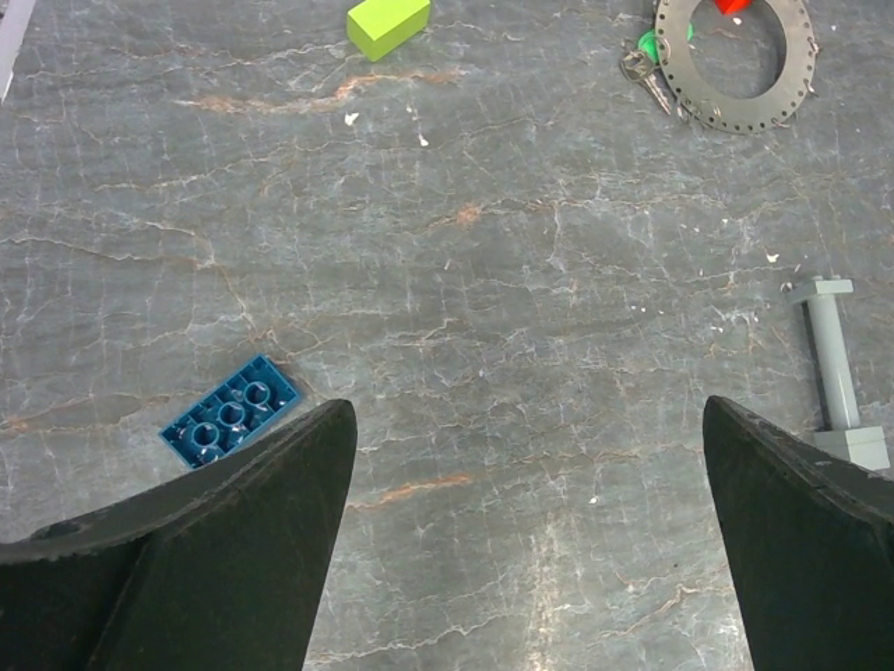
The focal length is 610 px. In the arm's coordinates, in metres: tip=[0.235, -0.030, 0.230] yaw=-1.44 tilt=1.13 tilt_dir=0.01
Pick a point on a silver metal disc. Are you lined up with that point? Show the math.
Silver metal disc: pixel (736, 115)
Spot straight below the gripper: (436, 451)
Error right in the image ~ 0.222 m
Error up in the image ~ 0.257 m
Image right, in the arm's axes = (cos(yaw), sin(yaw)) = (cos(-1.44), sin(-1.44)) = (0.130, -0.991)
Image up, in the arm's axes = (-sin(yaw), cos(yaw)) = (0.991, 0.130)
Move = error right * image right + error up * image up = 0.222 * (0.130, -0.991) + 0.257 * (0.991, 0.130) = (0.284, -0.187) m
Goal = tip + move = (0.235, -0.030) + (0.284, -0.187) = (0.519, -0.217) m
Length of the move = sqrt(0.284**2 + (-0.187)**2) = 0.340 m
Lined up (within 0.02 m)? 0.340 >= 0.02, so no
